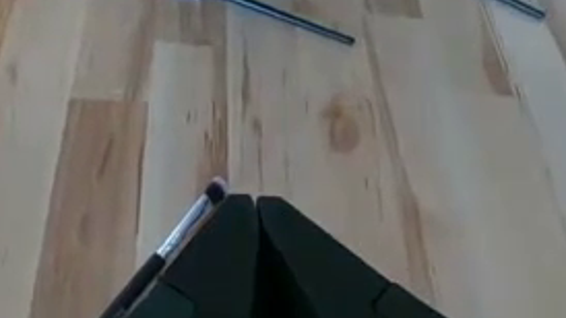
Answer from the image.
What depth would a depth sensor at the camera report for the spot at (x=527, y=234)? The depth is 366 millimeters.
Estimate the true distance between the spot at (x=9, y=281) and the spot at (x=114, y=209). approx 60 millimeters
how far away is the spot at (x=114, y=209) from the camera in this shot 326 millimeters or so.
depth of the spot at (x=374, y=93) I'd say 406 millimeters.
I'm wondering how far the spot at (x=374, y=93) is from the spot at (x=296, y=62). About 50 millimeters, straight-line.
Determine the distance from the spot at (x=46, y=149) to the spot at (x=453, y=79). My estimate is 248 millimeters.
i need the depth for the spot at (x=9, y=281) It's about 293 millimeters away.
